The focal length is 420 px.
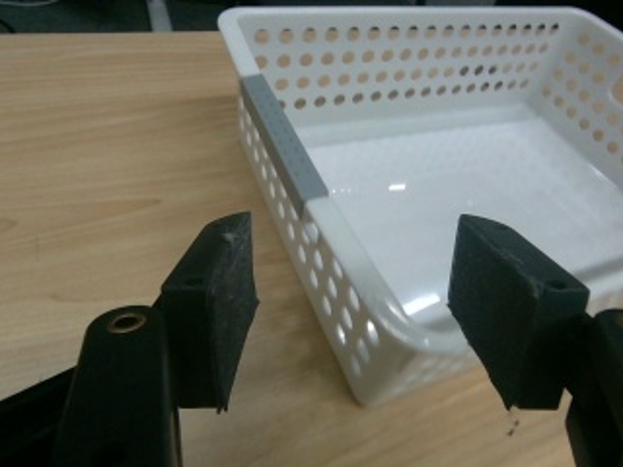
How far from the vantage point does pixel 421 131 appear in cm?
32.5

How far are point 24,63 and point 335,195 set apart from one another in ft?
0.81

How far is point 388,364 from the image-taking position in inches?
5.89

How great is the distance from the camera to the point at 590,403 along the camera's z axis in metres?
0.07

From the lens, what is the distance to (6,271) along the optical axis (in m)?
0.20

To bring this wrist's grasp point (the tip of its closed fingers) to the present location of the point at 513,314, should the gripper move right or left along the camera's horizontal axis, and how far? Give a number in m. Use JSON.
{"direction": "right", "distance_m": 0.027}

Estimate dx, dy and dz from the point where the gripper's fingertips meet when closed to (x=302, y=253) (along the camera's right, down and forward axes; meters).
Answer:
(-0.015, 0.003, 0.094)

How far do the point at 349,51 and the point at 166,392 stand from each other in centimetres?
26.8

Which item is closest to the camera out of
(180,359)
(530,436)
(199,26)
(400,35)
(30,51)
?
(180,359)

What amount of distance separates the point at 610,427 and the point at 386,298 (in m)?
0.07

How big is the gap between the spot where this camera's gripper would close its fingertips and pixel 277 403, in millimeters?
99

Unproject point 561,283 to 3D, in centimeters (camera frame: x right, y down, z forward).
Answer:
(4.4, 0.9, 7.3)

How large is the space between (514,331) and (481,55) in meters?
0.30

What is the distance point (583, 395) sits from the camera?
0.227ft

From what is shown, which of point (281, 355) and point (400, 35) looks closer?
point (281, 355)

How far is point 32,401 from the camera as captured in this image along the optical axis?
6.3 cm

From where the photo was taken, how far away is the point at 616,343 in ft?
0.20

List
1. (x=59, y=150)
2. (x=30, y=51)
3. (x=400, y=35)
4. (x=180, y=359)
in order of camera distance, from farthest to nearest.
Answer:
(x=30, y=51) > (x=400, y=35) > (x=59, y=150) > (x=180, y=359)

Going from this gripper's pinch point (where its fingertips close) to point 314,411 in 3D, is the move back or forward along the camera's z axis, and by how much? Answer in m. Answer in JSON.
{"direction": "forward", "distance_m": 0.069}

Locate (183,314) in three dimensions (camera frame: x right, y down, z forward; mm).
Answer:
(-22, 14, 72)

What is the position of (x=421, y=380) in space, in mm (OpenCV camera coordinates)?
(47, 62, 178)

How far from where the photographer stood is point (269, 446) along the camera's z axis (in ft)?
0.56

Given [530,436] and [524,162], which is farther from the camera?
[524,162]

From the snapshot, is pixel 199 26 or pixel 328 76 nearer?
pixel 328 76

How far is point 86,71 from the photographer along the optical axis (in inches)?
12.14

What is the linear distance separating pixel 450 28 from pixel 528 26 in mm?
78

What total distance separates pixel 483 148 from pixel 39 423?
0.33 m
